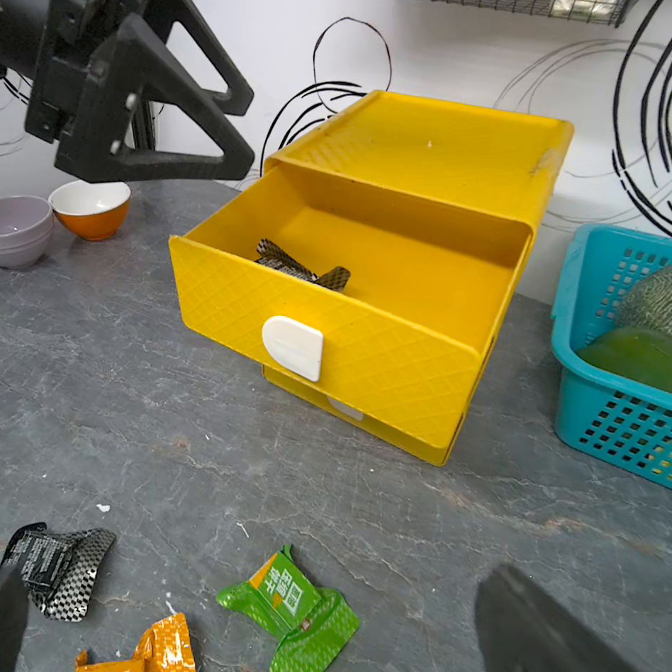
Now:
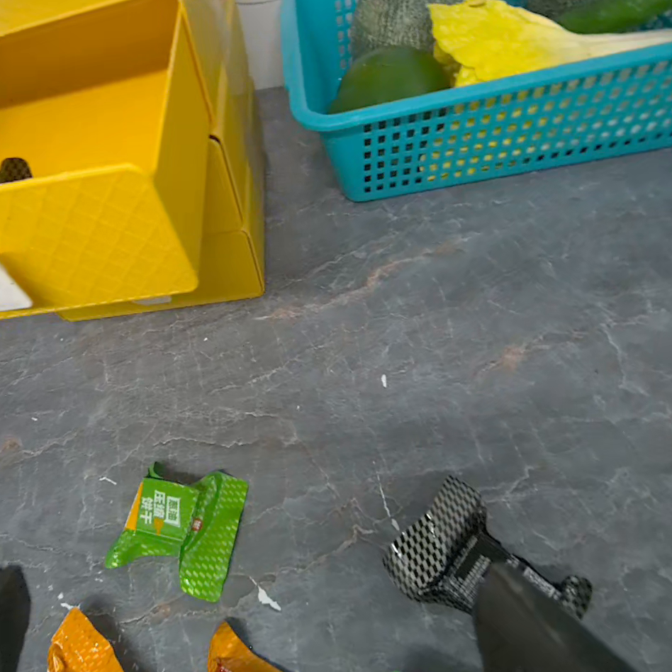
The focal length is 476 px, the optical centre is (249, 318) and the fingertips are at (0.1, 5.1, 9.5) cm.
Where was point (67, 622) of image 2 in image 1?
[170, 621]
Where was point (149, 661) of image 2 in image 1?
out of view
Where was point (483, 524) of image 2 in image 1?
out of view
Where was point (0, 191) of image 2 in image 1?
[362, 307]
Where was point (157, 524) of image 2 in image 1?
[276, 599]
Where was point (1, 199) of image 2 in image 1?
[358, 312]
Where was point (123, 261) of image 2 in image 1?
[404, 396]
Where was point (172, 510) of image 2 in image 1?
[293, 596]
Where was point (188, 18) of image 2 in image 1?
[530, 249]
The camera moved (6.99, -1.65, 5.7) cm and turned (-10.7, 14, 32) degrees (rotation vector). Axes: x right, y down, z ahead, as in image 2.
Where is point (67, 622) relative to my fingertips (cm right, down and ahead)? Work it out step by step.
In image 1: (170, 621)
Lens distortion: small, but non-square pixels can throw off triangulation
Depth ≈ 27.8 cm
Right of the camera ≈ -10.6 cm
Down from the camera ≈ 16.6 cm
From the fingertips = (right, down, depth) - fingertips = (-10.6, 16.6, 27.8) - (0.1, 5.1, 9.5) = (-10.7, 11.5, 18.3) cm
Would closing now pinch that exact spot? no
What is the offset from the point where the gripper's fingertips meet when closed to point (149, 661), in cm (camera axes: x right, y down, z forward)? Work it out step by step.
In image 1: out of view, so can't triangulate
Depth ≈ 27.0 cm
Right of the camera ≈ -5.7 cm
Down from the camera ≈ 18.2 cm
From the fingertips = (right, down, depth) - fingertips = (-5.7, 18.2, 27.0) - (0.1, 5.1, 9.5) = (-5.8, 13.1, 17.5) cm
Would closing now pinch that exact spot? no
